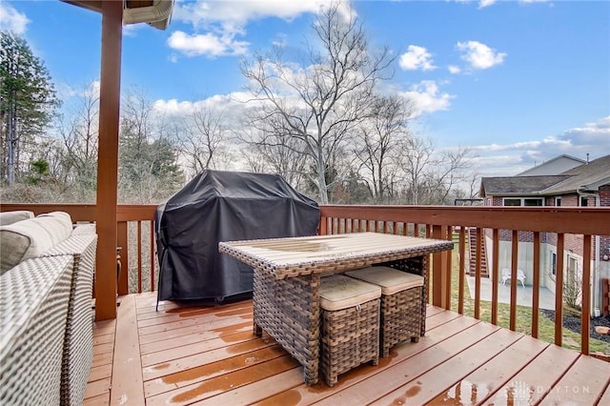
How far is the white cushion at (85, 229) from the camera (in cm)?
215.2
